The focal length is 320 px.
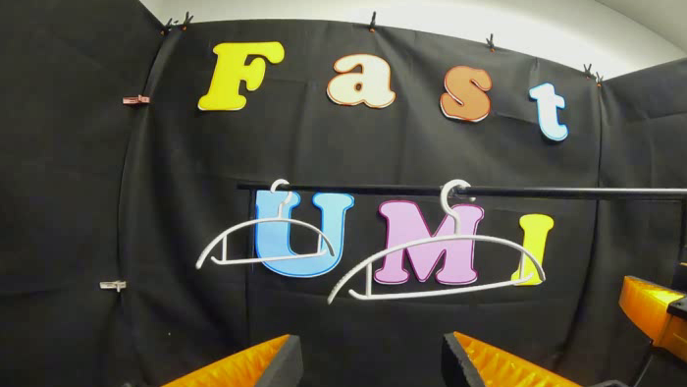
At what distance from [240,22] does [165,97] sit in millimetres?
451

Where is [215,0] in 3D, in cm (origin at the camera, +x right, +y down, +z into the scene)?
(-61.5, -99.1, 109.1)

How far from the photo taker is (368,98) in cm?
104.7

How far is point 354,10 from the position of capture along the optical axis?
110.2cm

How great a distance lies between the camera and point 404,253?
38.15 inches

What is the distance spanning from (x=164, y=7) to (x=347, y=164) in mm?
1292

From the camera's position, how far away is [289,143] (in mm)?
1030

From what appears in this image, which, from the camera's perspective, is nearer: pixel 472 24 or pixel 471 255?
pixel 471 255

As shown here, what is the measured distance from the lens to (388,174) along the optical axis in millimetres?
1034

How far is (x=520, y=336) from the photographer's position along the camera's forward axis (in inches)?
37.06

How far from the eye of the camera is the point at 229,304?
96.8 centimetres

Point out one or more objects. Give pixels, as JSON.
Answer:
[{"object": "black rail", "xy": [581, 193]}]

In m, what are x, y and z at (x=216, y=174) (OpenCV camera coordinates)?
(-0.437, -0.074, 1.012)

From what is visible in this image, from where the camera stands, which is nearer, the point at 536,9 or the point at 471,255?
the point at 471,255

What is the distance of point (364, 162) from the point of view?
103.6 cm

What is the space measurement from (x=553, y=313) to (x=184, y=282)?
1404 millimetres

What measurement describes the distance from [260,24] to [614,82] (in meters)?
1.586
